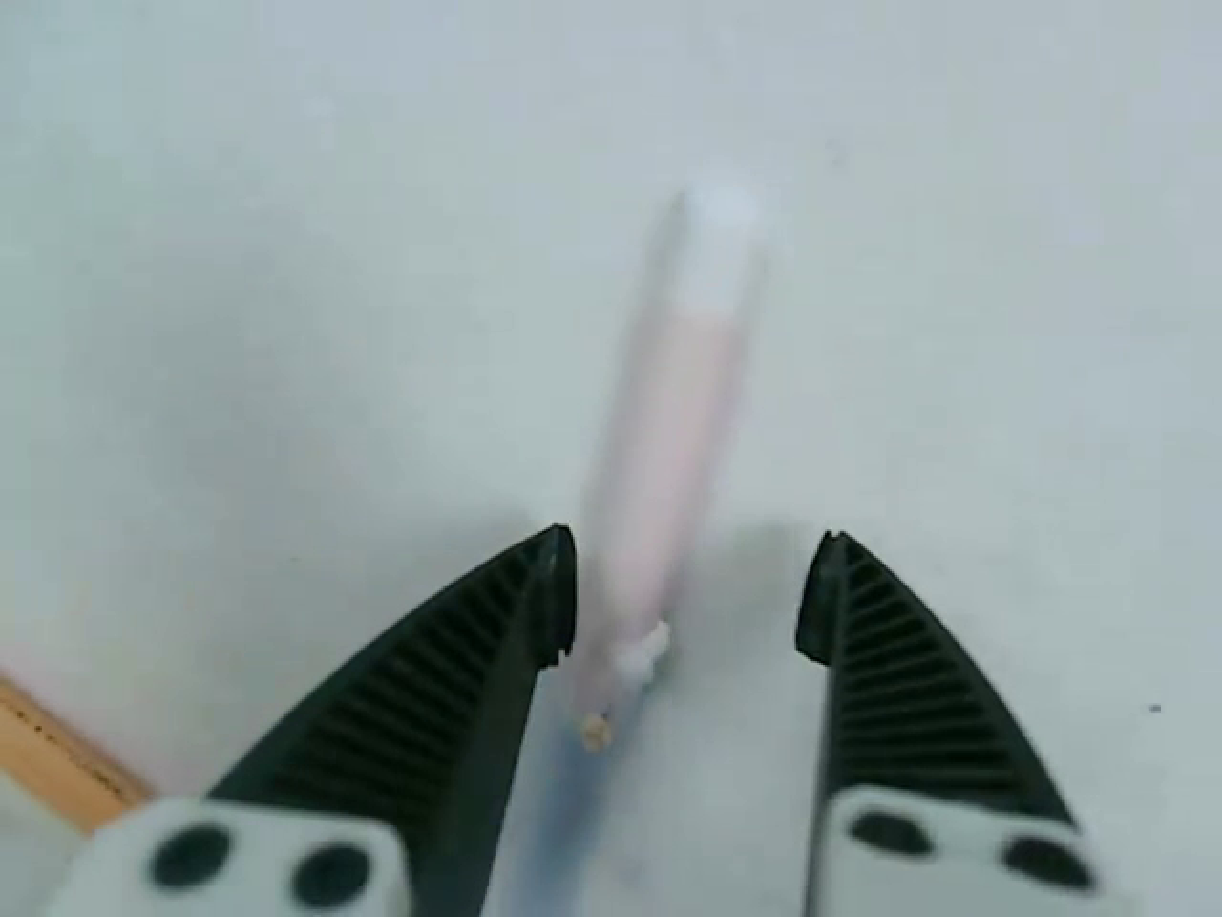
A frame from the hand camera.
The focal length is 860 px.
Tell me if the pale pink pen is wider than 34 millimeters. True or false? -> False.
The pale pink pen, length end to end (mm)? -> 97
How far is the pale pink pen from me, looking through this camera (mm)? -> 142
